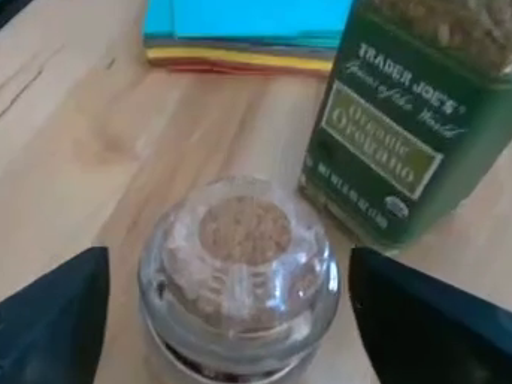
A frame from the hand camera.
Splitting the image down the middle, would the right piece hold less or more of the green-labelled oregano jar than the left piece? -> more
Measuring x from the photo's centre, increasing to the left, is the green-labelled oregano jar's horizontal error negative or positive? -> negative
